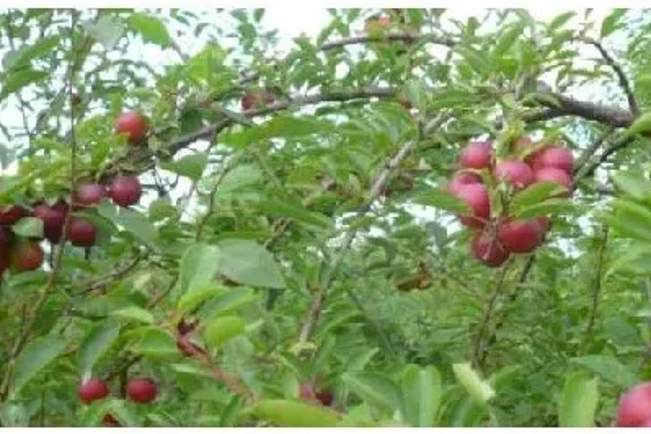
<question>What's the camera's distance to the green leaf at 296,413 in cm? Digits only.</question>
<answer>116.7</answer>
